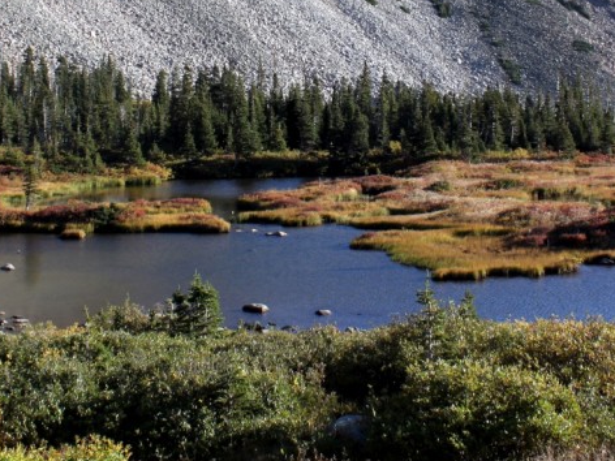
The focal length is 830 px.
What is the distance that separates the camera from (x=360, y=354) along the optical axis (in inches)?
661

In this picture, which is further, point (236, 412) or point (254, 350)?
point (254, 350)

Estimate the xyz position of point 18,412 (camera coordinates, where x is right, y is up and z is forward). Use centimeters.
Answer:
(-452, -285, 1264)

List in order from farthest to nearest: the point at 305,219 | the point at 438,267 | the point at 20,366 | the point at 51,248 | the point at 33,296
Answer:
the point at 305,219 → the point at 51,248 → the point at 438,267 → the point at 33,296 → the point at 20,366

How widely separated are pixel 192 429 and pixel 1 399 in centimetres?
331

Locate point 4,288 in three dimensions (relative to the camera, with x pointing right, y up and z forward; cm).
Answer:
(-1432, -275, 3816)

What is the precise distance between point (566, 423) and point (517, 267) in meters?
31.1

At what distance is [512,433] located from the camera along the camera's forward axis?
439 inches

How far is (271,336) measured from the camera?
66.4 feet

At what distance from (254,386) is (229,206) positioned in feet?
203

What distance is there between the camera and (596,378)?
13881 millimetres

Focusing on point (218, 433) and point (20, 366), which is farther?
point (20, 366)

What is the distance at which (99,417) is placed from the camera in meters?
12.7

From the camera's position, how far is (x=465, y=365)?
1270 cm

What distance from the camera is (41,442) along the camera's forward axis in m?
12.1

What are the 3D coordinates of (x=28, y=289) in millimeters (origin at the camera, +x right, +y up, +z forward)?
(-13038, -2769, 37737)

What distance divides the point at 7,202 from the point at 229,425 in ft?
220

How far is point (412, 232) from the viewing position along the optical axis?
180 ft

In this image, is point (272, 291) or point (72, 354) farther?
point (272, 291)

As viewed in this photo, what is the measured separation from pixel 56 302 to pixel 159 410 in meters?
24.0

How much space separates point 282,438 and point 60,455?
328 centimetres

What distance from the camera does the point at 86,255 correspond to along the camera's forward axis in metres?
47.9

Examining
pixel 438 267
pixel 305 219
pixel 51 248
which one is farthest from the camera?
pixel 305 219
